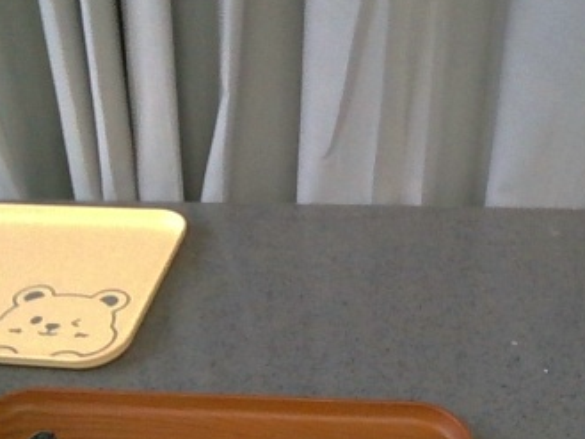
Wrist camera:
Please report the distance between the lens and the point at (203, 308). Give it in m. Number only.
0.560

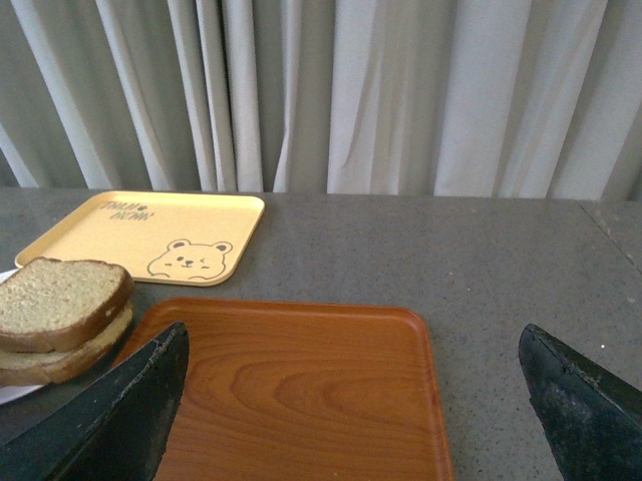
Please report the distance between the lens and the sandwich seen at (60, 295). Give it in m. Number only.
0.372

